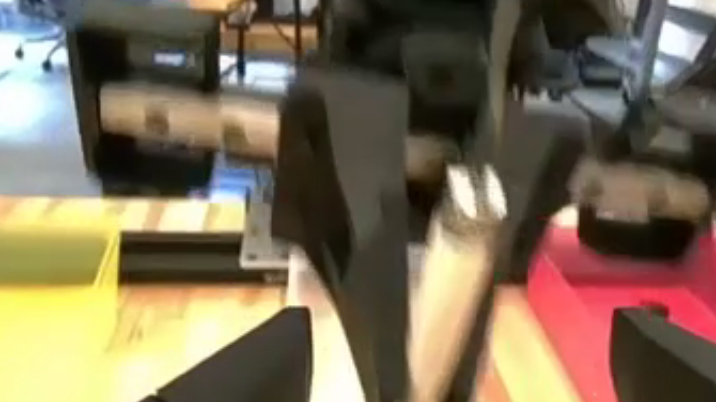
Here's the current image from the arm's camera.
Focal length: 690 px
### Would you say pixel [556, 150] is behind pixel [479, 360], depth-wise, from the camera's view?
yes

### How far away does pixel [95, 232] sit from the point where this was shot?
approximately 624mm

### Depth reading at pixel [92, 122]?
approximately 183mm

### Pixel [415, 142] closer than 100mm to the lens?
no

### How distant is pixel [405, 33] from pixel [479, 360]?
approximately 89mm

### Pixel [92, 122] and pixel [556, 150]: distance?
approximately 118mm

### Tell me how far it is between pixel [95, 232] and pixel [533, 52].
approximately 524mm

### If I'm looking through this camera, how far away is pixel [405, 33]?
approximately 182mm

